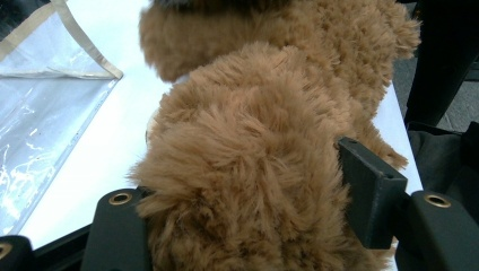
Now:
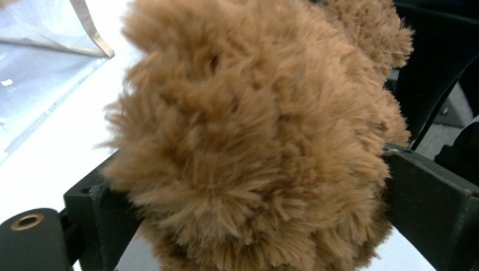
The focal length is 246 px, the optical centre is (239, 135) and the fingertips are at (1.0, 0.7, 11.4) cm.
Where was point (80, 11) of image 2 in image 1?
[85, 45]
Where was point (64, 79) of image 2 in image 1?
[83, 107]
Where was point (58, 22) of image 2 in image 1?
[65, 55]
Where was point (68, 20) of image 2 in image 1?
[75, 53]
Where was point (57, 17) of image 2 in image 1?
[65, 51]
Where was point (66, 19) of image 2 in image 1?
[72, 52]
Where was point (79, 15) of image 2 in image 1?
[84, 47]
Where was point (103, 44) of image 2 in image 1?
[111, 68]
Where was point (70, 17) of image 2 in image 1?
[76, 50]
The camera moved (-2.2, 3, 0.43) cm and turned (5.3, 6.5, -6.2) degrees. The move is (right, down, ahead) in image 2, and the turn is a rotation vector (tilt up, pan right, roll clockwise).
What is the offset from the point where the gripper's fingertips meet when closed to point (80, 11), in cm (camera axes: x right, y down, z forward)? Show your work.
Match in image 1: (85, 45)
Lens distortion: small
Without the rotation = (85, 45) rotated by (-5.3, -6.5, 6.2) degrees = (60, 46)
Shift in y = 46 - 11 = 35 px
Pixels from centre = 46 - 135 = -89 px
Depth = (focal length * move down - pixels from centre * move ahead) / shift = (246 * 3 - (-89) * 0.43) / 35 = (738 - (-38.27)) / 35 = 776.27 / 35 = 22.2 cm
Right of the camera ≈ -14.5 cm
Down from the camera ≈ -11.3 cm
From the fingertips = (right, down, depth) - fingertips = (-14.5, -11.3, 22.2) - (1.0, 0.7, 11.4) = (-15.5, -12.0, 10.8) cm
Between the fingers? no
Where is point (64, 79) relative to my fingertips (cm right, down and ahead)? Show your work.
Match in image 1: (83, 107)
Lens distortion: small
Without the rotation = (83, 107) rotated by (-5.3, -6.5, 6.2) degrees = (46, 109)
Shift in y = 109 - 79 = 30 px
Pixels from centre = 109 - 135 = -26 px
Depth = (focal length * move down - pixels from centre * move ahead) / shift = (246 * 3 - (-26) * 0.43) / 30 = (738 - (-11.18)) / 30 = 749.18 / 30 = 25.0 cm
Right of the camera ≈ -18.0 cm
Down from the camera ≈ -5.8 cm
From the fingertips = (right, down, depth) - fingertips = (-18.0, -5.8, 25.0) - (1.0, 0.7, 11.4) = (-19.0, -6.5, 13.6) cm
Between the fingers? no
